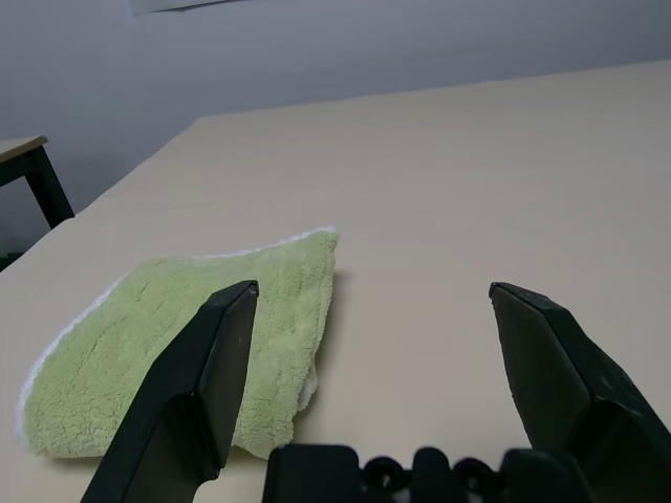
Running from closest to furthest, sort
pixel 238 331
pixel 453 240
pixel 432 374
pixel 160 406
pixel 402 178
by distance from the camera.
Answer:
pixel 160 406
pixel 238 331
pixel 432 374
pixel 453 240
pixel 402 178

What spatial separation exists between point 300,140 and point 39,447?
587 mm

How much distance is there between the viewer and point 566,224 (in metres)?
0.342

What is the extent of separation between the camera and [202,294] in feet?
0.708

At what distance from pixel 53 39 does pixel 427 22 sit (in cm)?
106.4

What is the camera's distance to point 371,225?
0.380 meters

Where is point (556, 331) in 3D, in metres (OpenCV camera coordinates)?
(0.048, 0.016, 0.091)

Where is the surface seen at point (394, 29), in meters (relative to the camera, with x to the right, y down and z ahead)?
(0.149, -0.607, 1.090)

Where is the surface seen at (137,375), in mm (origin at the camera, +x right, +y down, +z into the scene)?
(-83, 49, 170)

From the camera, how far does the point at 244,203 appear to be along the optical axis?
1.509 feet

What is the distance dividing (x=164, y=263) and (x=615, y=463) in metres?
0.237

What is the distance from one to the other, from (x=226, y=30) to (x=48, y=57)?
0.556 m

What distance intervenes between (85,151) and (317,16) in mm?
873

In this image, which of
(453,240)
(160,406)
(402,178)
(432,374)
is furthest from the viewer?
(402,178)

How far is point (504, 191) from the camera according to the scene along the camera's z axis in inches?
16.29

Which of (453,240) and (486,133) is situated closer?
(453,240)

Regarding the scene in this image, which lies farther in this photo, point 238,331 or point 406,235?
point 406,235

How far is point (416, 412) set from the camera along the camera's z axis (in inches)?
7.89

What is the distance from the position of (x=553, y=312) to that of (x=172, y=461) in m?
0.086

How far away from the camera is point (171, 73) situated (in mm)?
1207

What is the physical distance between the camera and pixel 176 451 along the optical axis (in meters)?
0.074

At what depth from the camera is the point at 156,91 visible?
123.7cm

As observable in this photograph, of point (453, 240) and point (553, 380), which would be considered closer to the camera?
point (553, 380)
